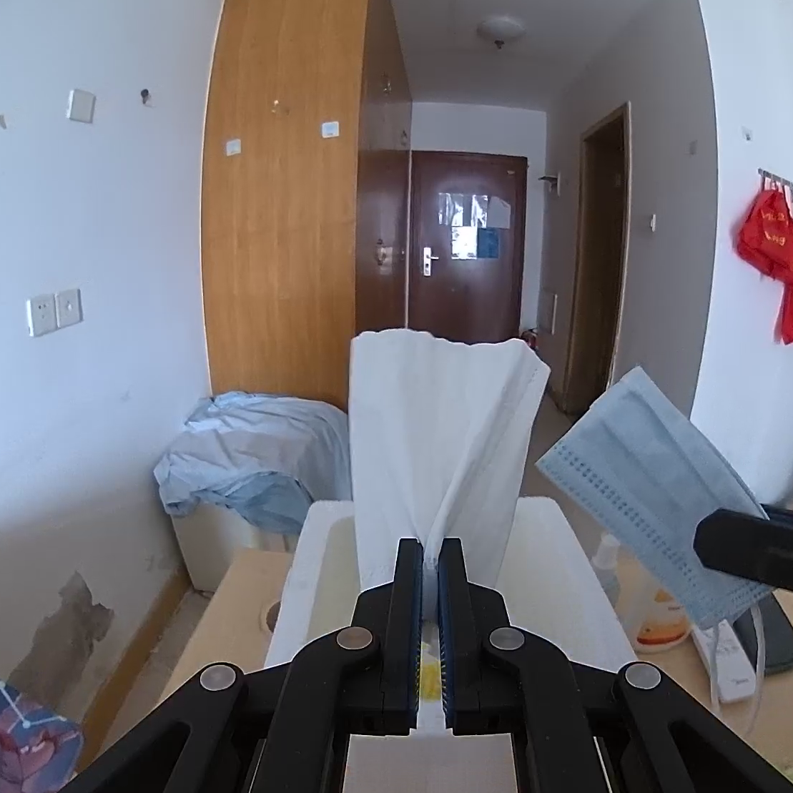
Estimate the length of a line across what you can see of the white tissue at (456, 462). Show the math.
Real span ~ 5.8 cm
Opposite edges: (352, 457), (523, 466)
Apparent span = sqrt((523 - 352)**2 + (466 - 457)**2) = 171 px
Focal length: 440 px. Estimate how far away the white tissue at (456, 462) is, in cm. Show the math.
Distance = focal length * real span / apparent span = 440 * 5.8 / 171 = 14.9 cm
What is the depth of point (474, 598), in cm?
9.6
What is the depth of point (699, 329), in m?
1.379
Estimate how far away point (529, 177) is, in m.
3.368
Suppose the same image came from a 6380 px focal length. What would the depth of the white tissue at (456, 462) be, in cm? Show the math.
Distance = focal length * real span / apparent span = 6380 * 5.8 / 171 = 216.4 cm
